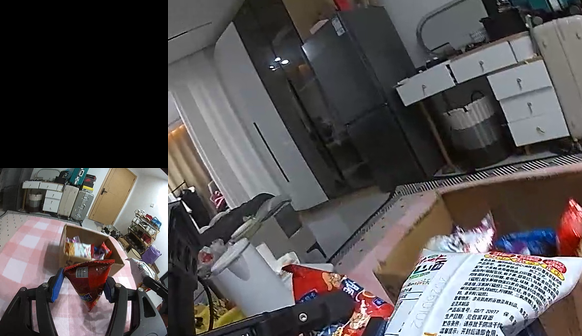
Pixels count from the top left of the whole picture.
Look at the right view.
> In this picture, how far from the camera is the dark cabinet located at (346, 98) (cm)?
245.9cm
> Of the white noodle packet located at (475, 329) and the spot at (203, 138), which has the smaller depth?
The white noodle packet located at (475, 329)
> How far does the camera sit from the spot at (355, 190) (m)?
3.038m
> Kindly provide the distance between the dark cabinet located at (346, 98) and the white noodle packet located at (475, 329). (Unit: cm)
246.4cm
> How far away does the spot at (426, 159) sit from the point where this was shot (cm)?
235.4cm
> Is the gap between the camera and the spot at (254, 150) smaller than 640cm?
Yes
